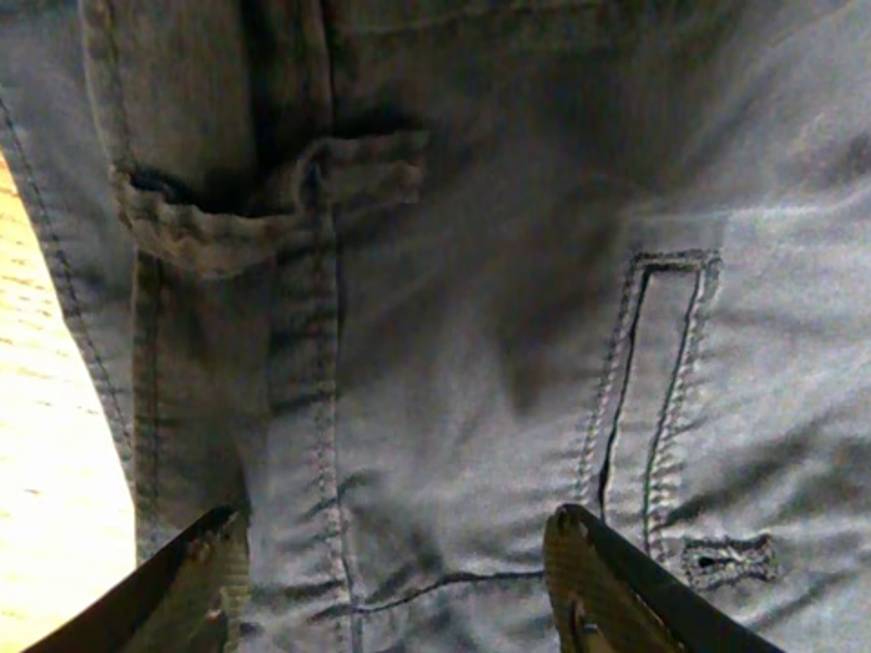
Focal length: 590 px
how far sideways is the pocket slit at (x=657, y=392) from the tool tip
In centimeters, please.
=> 6.3 centimeters to the right
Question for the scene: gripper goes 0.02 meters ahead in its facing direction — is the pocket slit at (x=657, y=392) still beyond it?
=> yes
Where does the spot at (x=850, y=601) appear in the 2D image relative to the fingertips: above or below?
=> below
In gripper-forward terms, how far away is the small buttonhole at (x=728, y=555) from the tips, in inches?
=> 1.7 inches
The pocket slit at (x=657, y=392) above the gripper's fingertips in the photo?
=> yes
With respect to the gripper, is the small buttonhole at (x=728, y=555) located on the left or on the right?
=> right
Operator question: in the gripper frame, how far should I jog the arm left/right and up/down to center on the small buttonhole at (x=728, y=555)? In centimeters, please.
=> 9.0 centimeters to the right, 5.2 centimeters down
